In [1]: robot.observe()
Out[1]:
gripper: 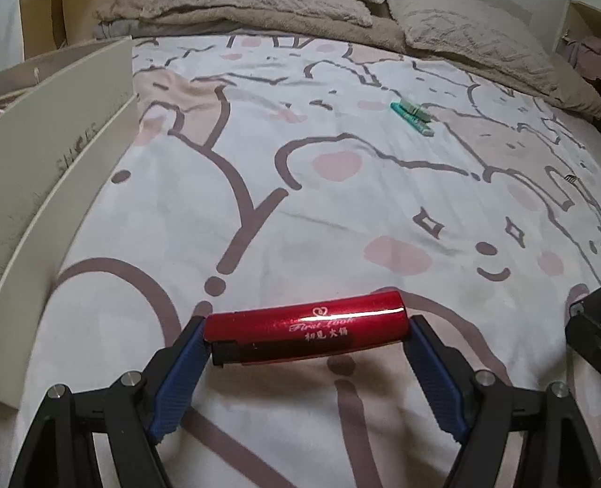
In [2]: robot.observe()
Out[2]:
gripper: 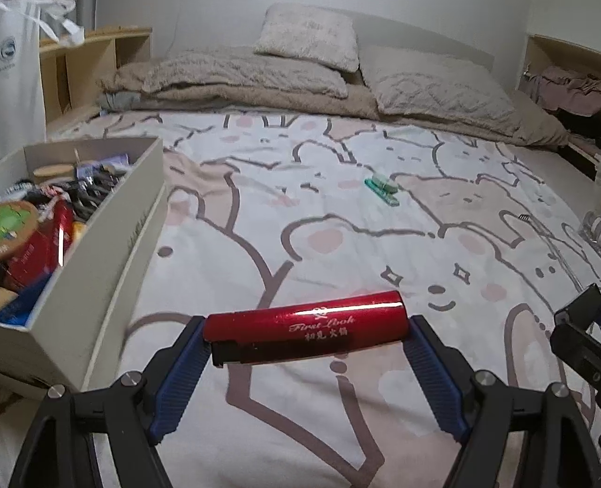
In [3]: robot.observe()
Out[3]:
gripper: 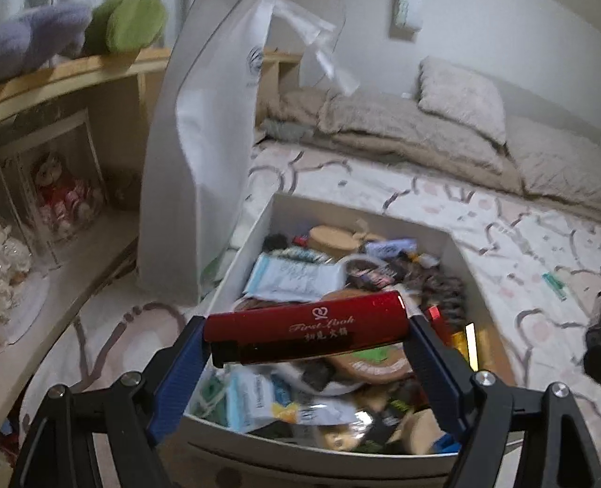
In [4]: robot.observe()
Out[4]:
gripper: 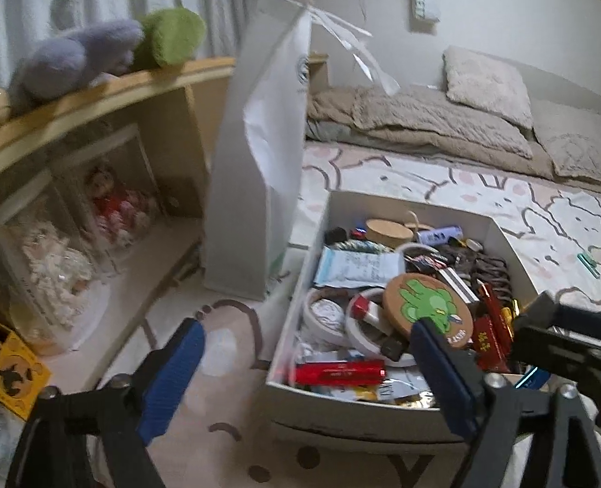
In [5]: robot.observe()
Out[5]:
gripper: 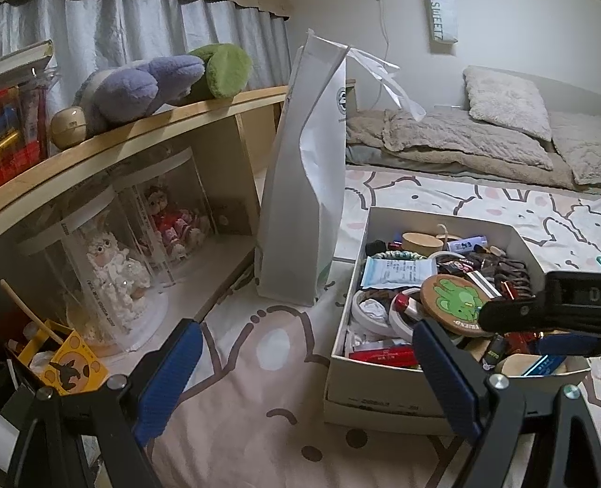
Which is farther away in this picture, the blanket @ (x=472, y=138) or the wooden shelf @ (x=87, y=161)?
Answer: The blanket
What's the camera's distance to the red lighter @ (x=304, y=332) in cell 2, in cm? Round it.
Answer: 10 centimeters
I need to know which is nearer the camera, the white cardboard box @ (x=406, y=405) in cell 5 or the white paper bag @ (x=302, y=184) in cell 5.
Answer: The white cardboard box
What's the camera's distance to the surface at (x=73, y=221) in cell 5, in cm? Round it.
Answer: 27 centimeters
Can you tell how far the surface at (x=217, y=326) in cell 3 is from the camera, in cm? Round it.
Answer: 11 centimeters
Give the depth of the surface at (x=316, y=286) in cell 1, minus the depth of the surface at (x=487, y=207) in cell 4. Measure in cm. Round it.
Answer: -43 centimeters
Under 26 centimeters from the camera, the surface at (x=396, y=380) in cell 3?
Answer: Yes
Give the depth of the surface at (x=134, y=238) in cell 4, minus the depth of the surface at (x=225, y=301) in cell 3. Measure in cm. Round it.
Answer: 19 centimeters
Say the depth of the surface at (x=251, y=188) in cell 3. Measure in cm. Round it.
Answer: 62 centimeters
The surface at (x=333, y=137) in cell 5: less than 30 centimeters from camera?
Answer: No
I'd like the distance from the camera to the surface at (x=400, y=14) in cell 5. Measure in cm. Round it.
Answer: 96 centimeters
